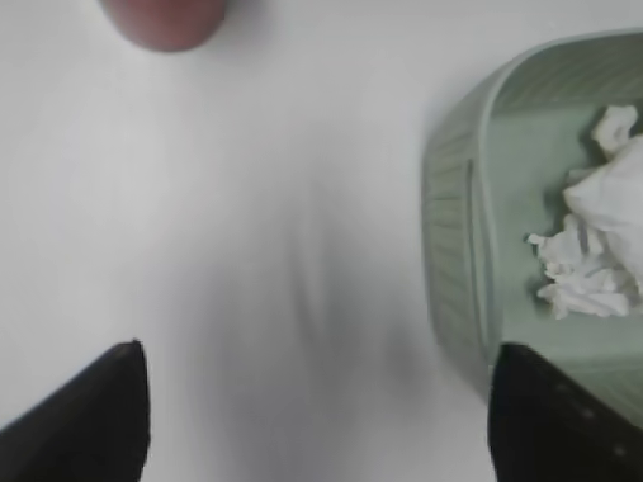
How far does the camera sit from the spot at (291, 89)? Roughly is fine.
Approx. 11 in
I want to know how far the waste paper at pixel (637, 236) is from the camera. Roughly is fine.
Approx. 11 in
Check whether the distance from the camera to the spot at (46, 23) is below 7 in.
No
What distance separates the spot at (175, 419) from the camera? Roughly is fine.
Approx. 11 in
What's the depth to the spot at (77, 425)? Roughly is fine.
Approx. 3 in
Tell me how far it is between the spot at (77, 425) and the waste paper at pixel (637, 236). Roughly is fine.
Approx. 11 in
Measure the straight-line distance from the spot at (46, 23) to the spot at (253, 261). Roughly is fine.
Approx. 5 in
How much distance separates the camera from the spot at (608, 121)? Roughly is fine.
Approx. 12 in
